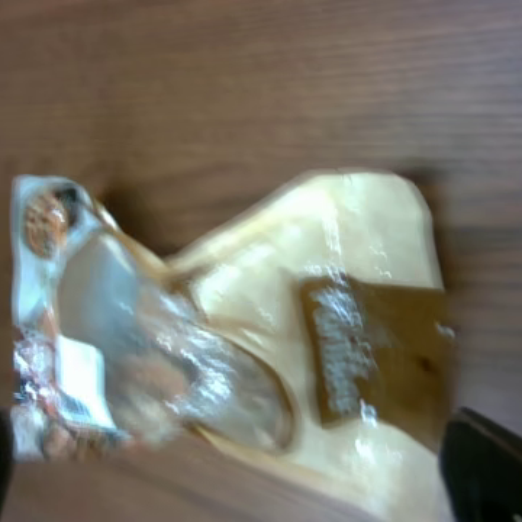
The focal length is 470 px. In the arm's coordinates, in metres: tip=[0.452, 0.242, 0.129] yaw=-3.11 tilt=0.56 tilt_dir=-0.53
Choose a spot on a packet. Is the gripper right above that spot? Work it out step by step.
Packet: pixel (295, 305)
Going straight down, the gripper lands at: (352, 313)
Gap right in the picture ≈ -0.023 m
Gap up in the picture ≈ 0.002 m
Picture right, in the arm's axes = (cos(yaw), sin(yaw)) = (cos(-3.11), sin(-3.11)) = (-1.000, -0.032)
Picture up, in the arm's axes = (-sin(yaw), cos(yaw)) = (0.032, -1.000)
Move = gap right × picture right + gap up × picture up = -0.023 × (-1.000, -0.032) + 0.002 × (0.032, -1.000) = (0.023, -0.001) m
Goal = tip + move = (0.452, 0.242) + (0.023, -0.001) = (0.475, 0.241) m
Length of the move = √(0.023² + (-0.001)²) = 0.023 m
Lined up (within 0.02 m)? 0.023 ≥ 0.02, so no
